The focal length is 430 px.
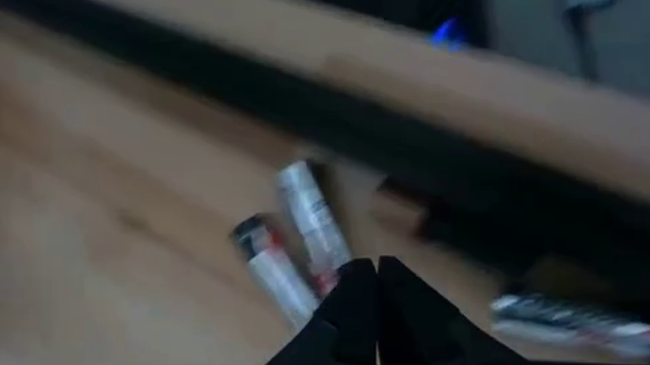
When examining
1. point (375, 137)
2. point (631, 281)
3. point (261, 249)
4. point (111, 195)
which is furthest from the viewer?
point (111, 195)

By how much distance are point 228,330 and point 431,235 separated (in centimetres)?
9.1

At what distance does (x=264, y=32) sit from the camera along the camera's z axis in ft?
0.51

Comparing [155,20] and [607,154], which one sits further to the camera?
[155,20]

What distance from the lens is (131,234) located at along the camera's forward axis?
190mm

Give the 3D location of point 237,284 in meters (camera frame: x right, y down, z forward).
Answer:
(-0.034, 0.039, 0.166)

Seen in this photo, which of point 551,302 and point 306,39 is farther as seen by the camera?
point 306,39

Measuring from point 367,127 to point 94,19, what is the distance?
0.12m

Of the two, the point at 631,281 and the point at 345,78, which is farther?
the point at 345,78

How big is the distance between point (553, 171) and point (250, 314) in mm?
114

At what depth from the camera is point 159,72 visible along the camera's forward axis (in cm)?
16.1

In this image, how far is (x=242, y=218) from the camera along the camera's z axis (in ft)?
0.54

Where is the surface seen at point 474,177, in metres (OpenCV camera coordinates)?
(0.038, -0.001, 0.112)

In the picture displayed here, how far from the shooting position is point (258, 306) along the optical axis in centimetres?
16.1

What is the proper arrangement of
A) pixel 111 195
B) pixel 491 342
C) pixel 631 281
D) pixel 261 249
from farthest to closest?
pixel 111 195
pixel 261 249
pixel 631 281
pixel 491 342

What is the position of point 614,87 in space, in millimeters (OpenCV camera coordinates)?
(74, -24, 111)

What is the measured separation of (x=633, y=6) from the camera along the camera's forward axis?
110 mm

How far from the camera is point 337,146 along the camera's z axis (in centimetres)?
12.9

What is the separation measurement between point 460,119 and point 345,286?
0.218 feet

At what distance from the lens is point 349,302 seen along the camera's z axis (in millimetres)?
77

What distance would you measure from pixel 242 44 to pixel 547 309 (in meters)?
0.13

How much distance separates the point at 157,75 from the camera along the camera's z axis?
162mm
